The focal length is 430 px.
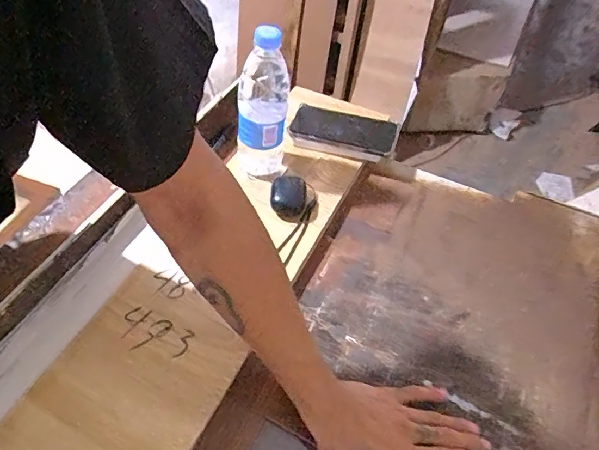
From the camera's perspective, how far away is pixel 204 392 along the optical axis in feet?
1.465

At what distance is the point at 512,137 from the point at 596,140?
0.287m

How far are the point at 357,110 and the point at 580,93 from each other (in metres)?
1.490

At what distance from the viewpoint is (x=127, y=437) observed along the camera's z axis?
414 millimetres

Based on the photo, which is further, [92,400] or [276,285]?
[92,400]

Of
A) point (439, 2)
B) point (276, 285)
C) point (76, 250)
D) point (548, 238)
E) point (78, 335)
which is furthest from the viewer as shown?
point (439, 2)

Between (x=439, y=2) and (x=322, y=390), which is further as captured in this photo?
(x=439, y=2)

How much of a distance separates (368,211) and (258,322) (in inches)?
12.78

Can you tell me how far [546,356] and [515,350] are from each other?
0.032 meters

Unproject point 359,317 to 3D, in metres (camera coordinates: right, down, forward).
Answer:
(0.073, 0.114, 0.529)

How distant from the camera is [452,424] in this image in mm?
441

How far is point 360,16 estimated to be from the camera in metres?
1.390

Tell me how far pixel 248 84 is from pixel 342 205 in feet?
0.715

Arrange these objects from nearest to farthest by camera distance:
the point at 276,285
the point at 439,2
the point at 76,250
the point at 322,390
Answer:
1. the point at 276,285
2. the point at 322,390
3. the point at 76,250
4. the point at 439,2

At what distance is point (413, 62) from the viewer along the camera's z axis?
1.365m

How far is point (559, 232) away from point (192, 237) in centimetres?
52.3

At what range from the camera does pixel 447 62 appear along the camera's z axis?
154.2 centimetres

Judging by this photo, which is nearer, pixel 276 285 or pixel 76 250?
pixel 276 285

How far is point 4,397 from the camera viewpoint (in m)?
0.440

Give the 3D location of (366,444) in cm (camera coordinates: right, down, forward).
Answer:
(6.2, 20.2, 39.8)

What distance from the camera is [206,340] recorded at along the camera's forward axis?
1.580 ft

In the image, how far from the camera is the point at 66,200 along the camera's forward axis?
2.024ft

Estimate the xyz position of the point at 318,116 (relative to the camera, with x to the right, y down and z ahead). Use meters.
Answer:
(0.030, -0.174, 0.693)
